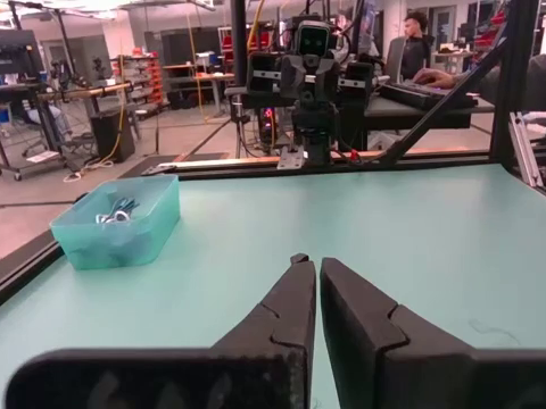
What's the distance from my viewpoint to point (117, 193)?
0.608 m
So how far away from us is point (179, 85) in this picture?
4.338 m
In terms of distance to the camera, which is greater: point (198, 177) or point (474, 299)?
point (198, 177)
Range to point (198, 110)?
4.571 m
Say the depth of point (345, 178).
0.661 m
